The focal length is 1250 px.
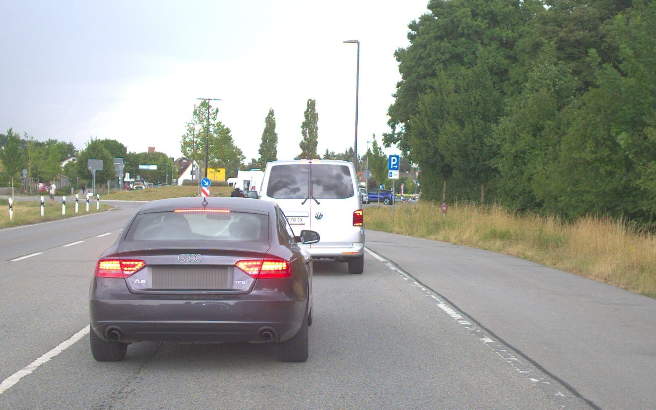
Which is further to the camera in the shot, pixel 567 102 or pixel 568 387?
pixel 567 102

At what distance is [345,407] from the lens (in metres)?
8.68

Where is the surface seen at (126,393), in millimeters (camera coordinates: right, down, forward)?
(-1473, 1372, 9105)

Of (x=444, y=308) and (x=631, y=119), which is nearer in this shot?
(x=444, y=308)

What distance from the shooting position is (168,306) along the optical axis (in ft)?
31.5

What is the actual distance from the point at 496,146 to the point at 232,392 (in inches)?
1811

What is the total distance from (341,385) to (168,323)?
4.62 ft

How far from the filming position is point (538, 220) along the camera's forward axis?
4014cm

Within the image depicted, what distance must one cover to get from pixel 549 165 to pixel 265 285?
32.7 meters

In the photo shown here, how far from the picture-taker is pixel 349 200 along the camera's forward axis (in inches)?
814

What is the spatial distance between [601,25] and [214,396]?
47.6 meters

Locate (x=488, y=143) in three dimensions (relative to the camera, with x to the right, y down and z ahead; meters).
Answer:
(7.00, -2.68, 54.27)

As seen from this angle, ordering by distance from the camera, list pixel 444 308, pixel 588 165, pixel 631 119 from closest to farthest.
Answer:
pixel 444 308
pixel 631 119
pixel 588 165

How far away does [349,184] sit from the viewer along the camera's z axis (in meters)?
20.9

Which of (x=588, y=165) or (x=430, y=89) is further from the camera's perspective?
(x=430, y=89)

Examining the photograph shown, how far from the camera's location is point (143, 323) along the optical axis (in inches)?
381

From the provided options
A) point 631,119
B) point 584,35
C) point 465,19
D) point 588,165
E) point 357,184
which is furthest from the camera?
point 465,19

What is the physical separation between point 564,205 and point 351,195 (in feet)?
62.5

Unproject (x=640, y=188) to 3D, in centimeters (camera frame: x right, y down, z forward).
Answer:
(872, -45, 3476)

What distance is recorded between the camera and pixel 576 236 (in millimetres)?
31393

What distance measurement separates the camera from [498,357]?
36.7 ft

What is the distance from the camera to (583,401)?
9.06 m

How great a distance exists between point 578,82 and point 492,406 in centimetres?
4154
